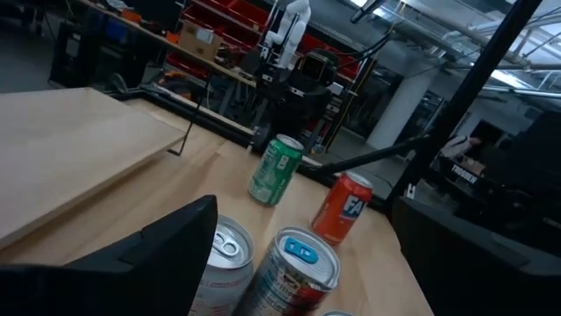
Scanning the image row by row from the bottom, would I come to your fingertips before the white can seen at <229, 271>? No.
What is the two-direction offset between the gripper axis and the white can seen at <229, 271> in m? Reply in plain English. 0.043 m to the left and 0.068 m down, then it's aligned.
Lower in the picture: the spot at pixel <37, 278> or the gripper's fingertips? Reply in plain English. The spot at pixel <37, 278> is lower in the picture.
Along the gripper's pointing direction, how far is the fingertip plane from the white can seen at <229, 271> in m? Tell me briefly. About 0.044 m along the axis.
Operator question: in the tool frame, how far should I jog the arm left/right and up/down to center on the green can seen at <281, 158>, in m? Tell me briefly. Go 0.013 m to the left and 0.105 m down.
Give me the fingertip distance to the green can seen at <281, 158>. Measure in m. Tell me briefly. My estimate: 0.371 m.
